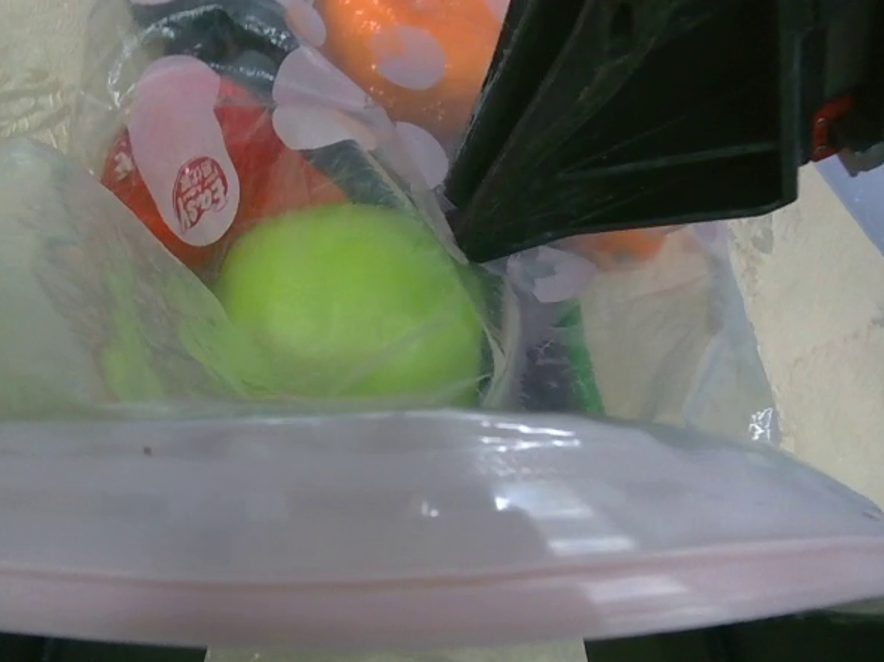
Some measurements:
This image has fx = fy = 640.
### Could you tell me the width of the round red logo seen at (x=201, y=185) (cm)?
1.5 cm.

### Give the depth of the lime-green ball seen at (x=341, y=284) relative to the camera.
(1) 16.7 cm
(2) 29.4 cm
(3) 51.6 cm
(1) 16.7 cm

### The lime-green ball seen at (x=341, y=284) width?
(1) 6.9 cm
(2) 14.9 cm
(1) 6.9 cm

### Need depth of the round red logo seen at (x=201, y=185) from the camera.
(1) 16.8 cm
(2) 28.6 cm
(1) 16.8 cm

